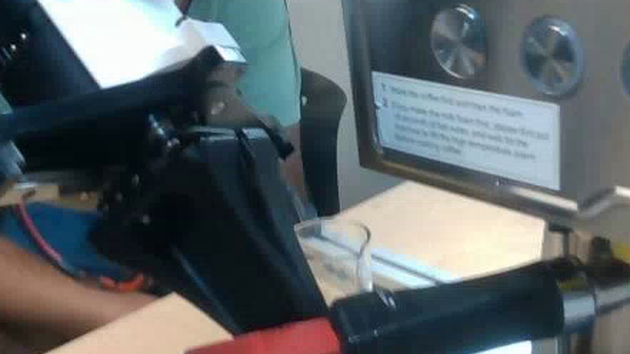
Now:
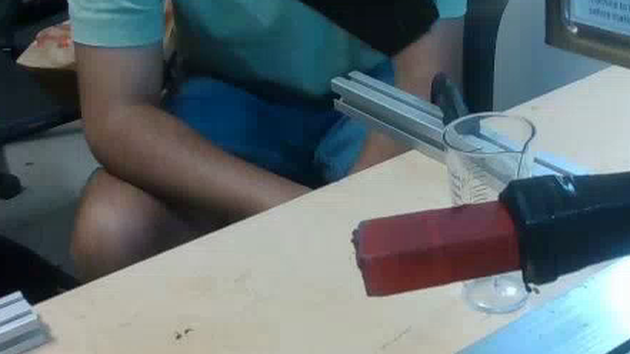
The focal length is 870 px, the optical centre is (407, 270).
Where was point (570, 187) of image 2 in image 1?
[391, 302]
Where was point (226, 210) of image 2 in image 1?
[64, 328]
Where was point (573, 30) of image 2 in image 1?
[383, 155]
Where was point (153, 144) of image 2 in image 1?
out of view
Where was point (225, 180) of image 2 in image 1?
[60, 296]
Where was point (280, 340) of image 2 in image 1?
out of view
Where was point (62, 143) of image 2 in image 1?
out of view
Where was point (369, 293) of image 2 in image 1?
out of view
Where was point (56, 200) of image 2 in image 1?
out of view
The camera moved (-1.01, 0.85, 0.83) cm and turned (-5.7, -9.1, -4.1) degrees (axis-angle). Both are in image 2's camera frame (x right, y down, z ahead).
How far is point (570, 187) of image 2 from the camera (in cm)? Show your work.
In image 1: (391, 302)
Lens distortion: small
Corrected for the turn = (391, 302) rotated by (5.7, 9.1, 4.1) degrees = (531, 219)
Parallax in x = 531 - 570 = -39 px
Pixels from centre = 531 - 407 = 124 px
Depth = (focal length * move right - pixels from centre * move ahead) / parallax = (870 * (-1.01) - 124 * 0.83) / (-39) = (-878.7 - 102.92) / (-39) = -981.62 / (-39) = 25.2 cm
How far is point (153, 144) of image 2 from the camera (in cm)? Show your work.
In image 1: out of view, so can't triangulate
Estimated depth ≈ 82.7 cm
